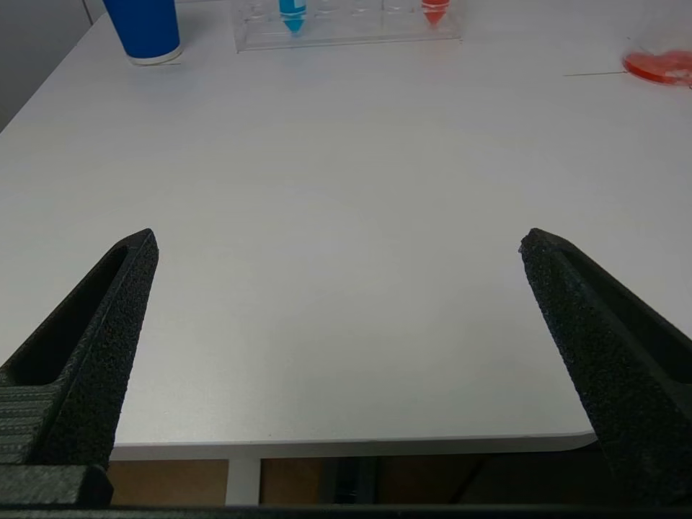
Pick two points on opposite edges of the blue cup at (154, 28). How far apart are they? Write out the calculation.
Real size ≈ 6.0 cm
Opposite edges: (118, 33), (177, 25)
Size in pixels = √((177 − 118)² + (33 − 25)²) = 60 px
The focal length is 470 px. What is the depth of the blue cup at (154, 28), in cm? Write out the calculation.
Distance from the camera = focal length × real size ÷ size in pixels = 470 × 6.0 ÷ 60 = 47.0 cm
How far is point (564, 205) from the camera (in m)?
0.300
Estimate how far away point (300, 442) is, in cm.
20.5
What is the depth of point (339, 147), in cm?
36.2
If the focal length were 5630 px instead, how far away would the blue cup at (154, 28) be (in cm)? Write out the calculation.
Distance from the camera = focal length × real size ÷ size in pixels = 5630 × 6.0 ÷ 60 = 563.0 cm
